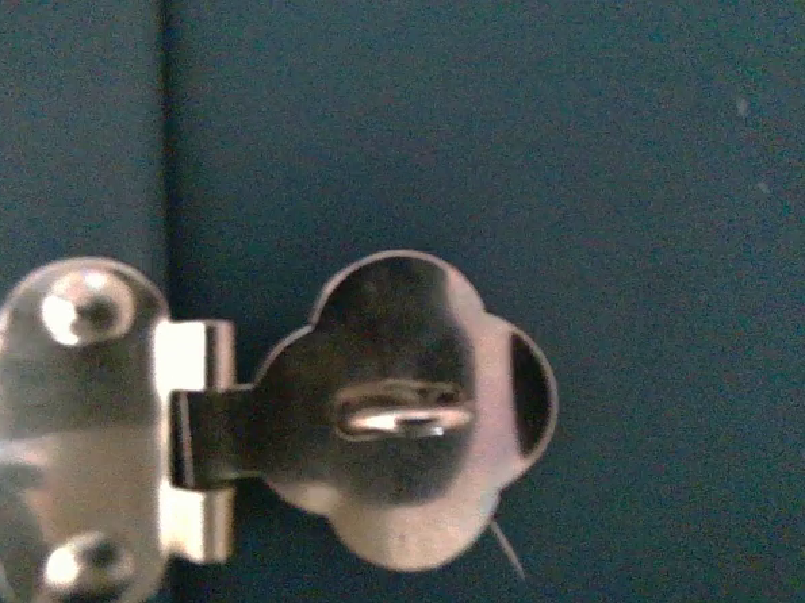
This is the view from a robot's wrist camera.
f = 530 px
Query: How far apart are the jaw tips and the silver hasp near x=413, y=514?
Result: 0.3 inches
